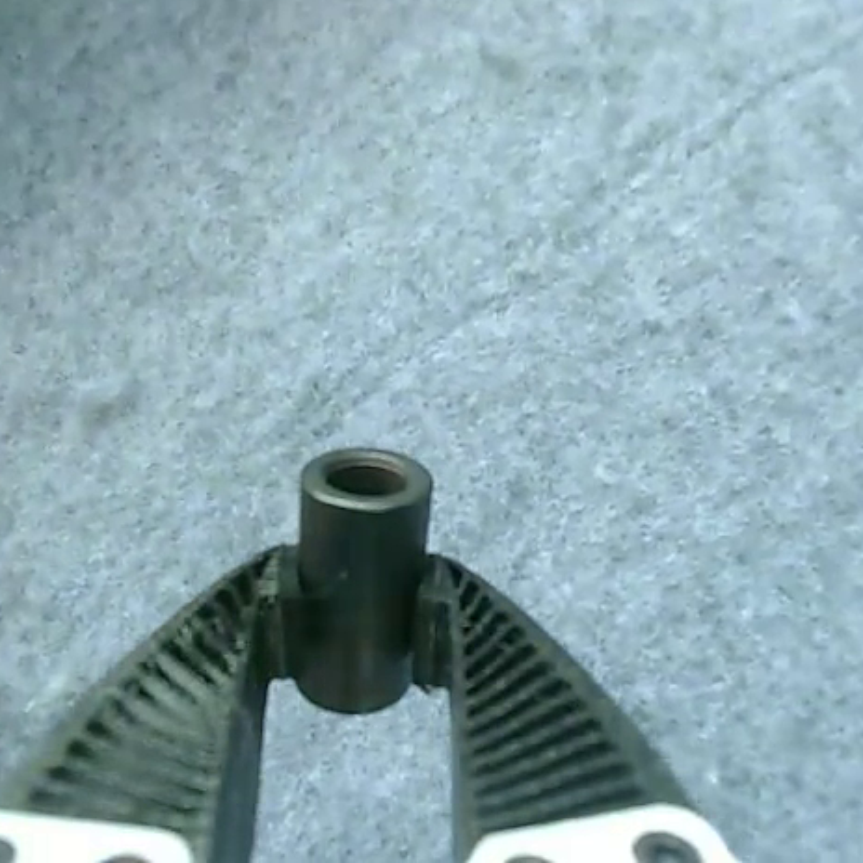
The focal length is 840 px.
What's the camera depth reading for the dark sleeve? Answer in millimetres.
110
How wide is the dark sleeve where the fingers would close on it? Answer in millimetres.
16
how long is the dark sleeve actually, not in the image
Answer in millimetres.
38
